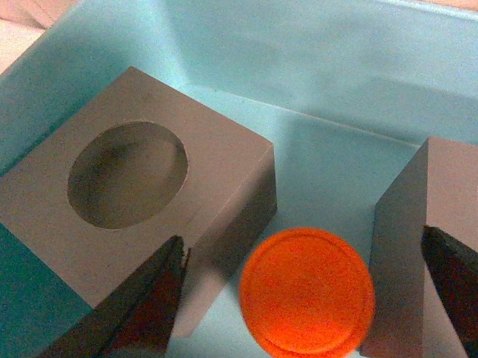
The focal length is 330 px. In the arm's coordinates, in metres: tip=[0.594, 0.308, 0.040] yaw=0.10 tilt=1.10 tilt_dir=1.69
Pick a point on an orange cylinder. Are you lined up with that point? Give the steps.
Orange cylinder: at (307, 291)
Where the gripper would land, going straight down: (285, 264)
Gap right in the image ≈ 0.007 m
Gap up in the image ≈ -0.010 m
Image right, in the arm's axes = (cos(yaw), sin(yaw)) = (cos(0.10), sin(0.10)) = (0.995, 0.100)
Image up, in the arm's axes = (-sin(yaw), cos(yaw)) = (-0.100, 0.995)
Move = gap right * image right + gap up * image up = 0.007 * (0.995, 0.100) + (-0.010) * (-0.100, 0.995) = (0.008, -0.009) m
New position = tip + move = (0.594, 0.308) + (0.008, -0.009) = (0.602, 0.299) m
Length of the move = sqrt(0.008^2 + (-0.009)^2) = 0.012 m
Lined up (within 0.02 m)? 0.012 < 0.02, so yes
